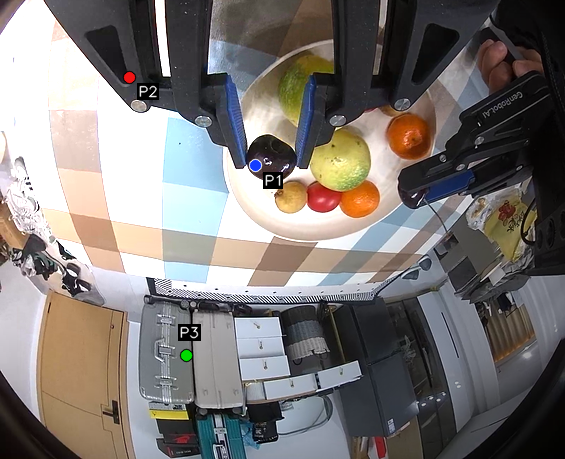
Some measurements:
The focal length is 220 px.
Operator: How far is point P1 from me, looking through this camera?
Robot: ~11.7 centimetres
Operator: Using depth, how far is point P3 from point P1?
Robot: ~170.5 centimetres
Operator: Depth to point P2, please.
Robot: ~4.9 centimetres
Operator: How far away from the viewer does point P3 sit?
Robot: ~127.9 centimetres
